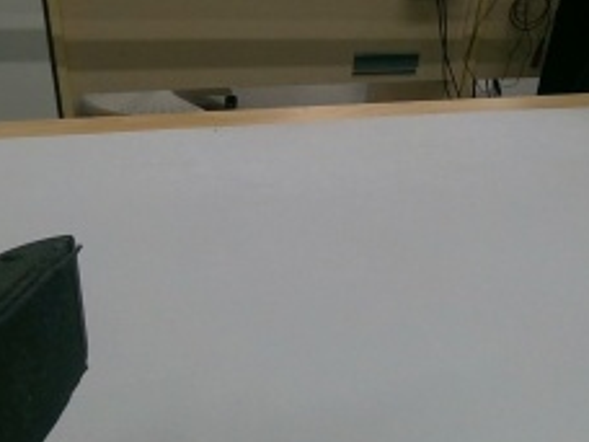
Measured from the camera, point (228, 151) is 0.415 m away.
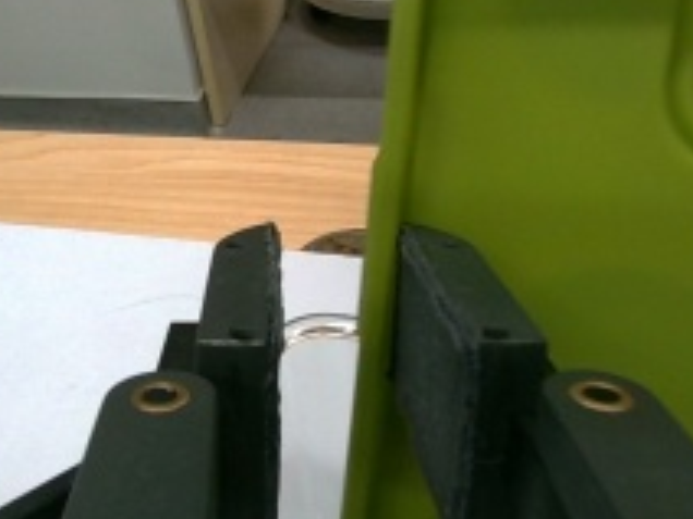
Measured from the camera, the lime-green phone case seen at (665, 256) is 0.112 m away.
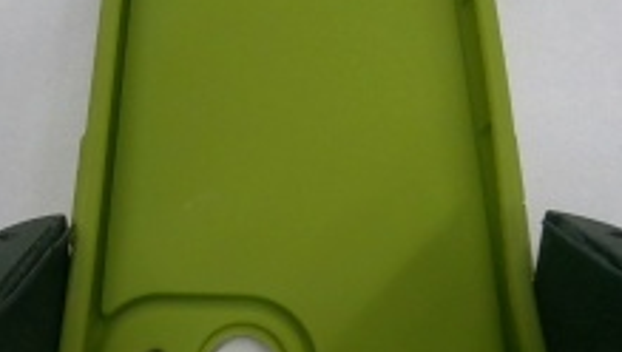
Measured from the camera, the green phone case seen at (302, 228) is 0.099 m away.
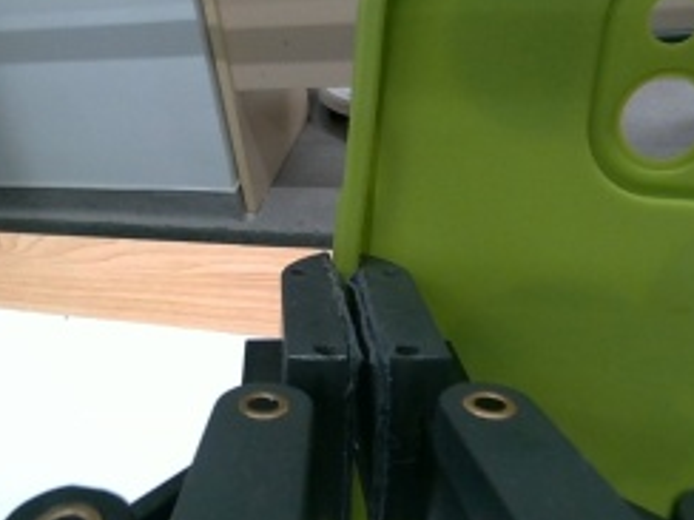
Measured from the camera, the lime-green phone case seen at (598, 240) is 0.111 m away.
